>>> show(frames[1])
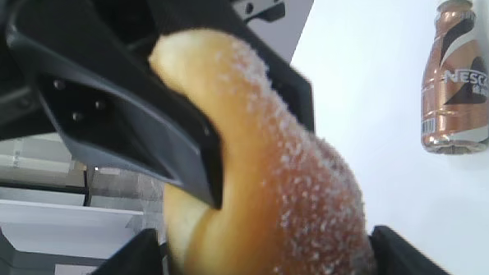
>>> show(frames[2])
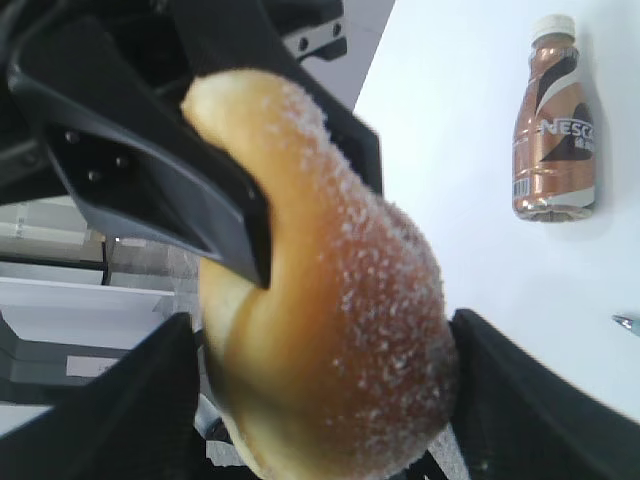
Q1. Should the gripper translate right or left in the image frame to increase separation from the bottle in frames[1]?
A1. left

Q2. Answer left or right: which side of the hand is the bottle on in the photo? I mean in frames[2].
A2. right

